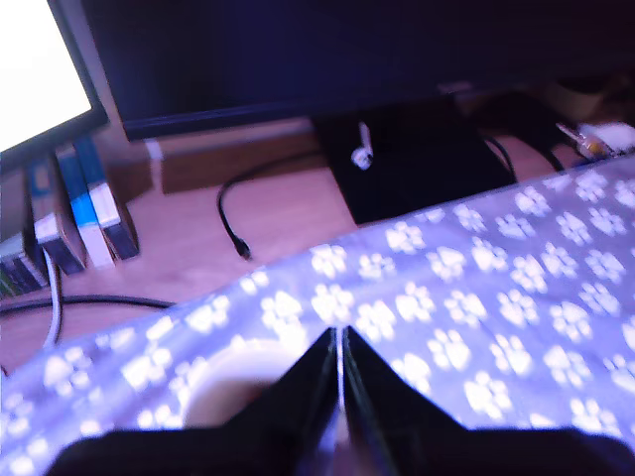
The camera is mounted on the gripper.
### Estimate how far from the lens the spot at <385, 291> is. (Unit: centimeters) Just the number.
37.3

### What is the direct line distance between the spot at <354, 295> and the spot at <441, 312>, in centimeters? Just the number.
7.5

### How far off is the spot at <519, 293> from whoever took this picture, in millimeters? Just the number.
390

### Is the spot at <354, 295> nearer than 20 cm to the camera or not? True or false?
False

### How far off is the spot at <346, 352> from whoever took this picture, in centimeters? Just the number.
11.0

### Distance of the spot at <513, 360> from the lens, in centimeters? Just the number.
35.1

